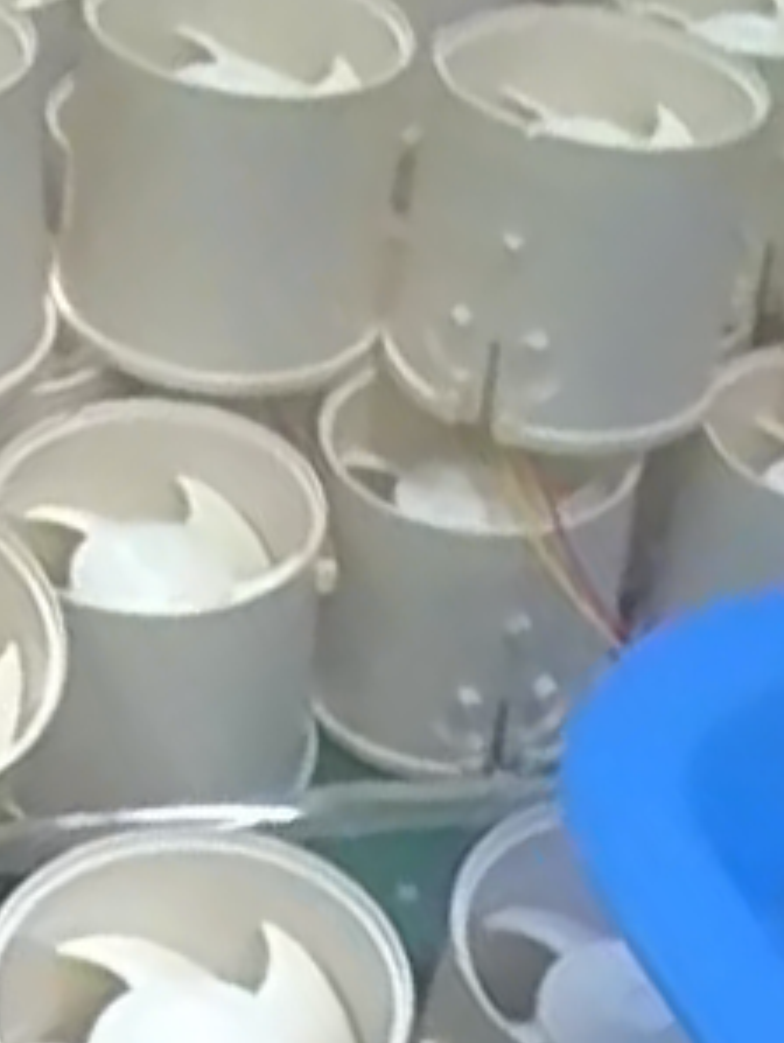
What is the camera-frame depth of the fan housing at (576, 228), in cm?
35.7
